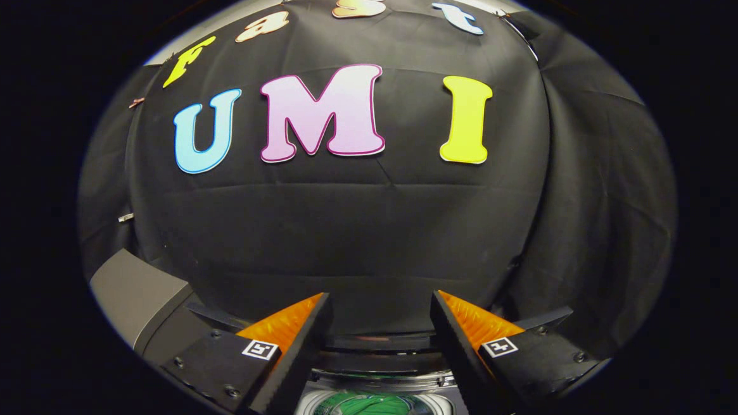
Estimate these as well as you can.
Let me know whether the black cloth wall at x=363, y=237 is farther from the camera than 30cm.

Yes.

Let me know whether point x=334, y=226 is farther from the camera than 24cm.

Yes.

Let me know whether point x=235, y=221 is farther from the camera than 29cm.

Yes.

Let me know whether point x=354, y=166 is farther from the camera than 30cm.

Yes.

